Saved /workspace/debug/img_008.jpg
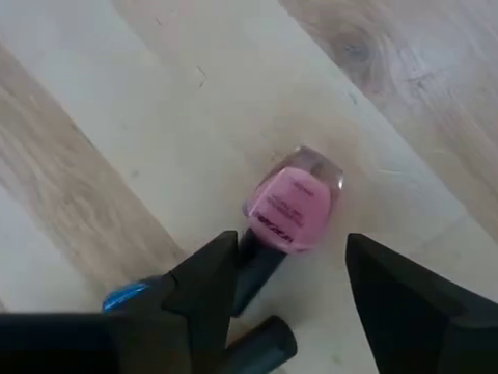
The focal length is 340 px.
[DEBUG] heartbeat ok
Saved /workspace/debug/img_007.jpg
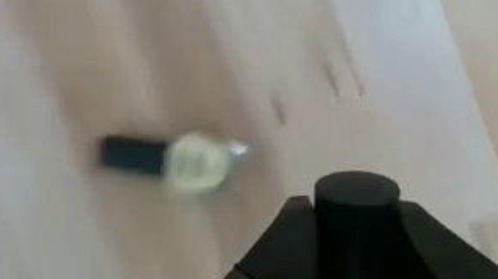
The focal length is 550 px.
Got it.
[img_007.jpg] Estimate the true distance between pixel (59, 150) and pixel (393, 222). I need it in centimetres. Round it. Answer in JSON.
{"result_cm": 20}
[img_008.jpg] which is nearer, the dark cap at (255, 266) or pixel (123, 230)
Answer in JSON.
{"result": "dark cap at (255, 266)"}
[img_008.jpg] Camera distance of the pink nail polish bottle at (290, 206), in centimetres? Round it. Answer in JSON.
{"result_cm": 11}
